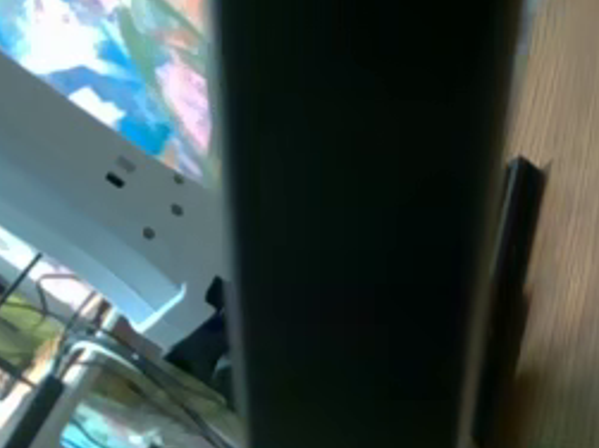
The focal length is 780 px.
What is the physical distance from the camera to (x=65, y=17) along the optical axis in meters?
1.17

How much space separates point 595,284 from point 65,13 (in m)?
0.96

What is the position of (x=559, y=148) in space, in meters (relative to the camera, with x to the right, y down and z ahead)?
(0.182, -0.052, 0.525)

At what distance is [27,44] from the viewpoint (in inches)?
48.72

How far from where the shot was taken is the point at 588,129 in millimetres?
508

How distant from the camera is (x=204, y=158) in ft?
4.31

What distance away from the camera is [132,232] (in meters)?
0.34

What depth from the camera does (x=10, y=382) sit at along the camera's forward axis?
2330 millimetres

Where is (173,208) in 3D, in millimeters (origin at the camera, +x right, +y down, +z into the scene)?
(-55, -7, 354)

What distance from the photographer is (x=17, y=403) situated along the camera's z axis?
4.857 ft

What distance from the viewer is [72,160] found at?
0.34 m

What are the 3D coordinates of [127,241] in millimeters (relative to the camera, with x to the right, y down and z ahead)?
(-72, 7, 338)

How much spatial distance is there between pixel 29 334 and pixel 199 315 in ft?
6.11

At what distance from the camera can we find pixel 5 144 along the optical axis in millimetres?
323
